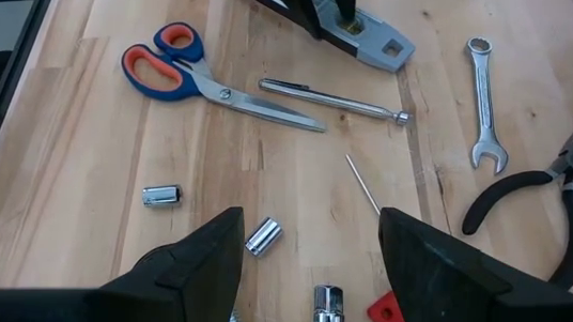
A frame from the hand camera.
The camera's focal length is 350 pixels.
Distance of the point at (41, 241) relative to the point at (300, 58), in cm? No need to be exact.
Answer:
About 26 cm
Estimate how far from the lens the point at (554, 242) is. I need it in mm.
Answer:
About 239 mm
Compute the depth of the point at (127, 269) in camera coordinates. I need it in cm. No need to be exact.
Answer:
About 25 cm
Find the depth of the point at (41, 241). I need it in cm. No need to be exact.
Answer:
About 26 cm
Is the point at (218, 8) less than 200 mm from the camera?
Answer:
Nope
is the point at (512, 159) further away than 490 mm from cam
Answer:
Nope
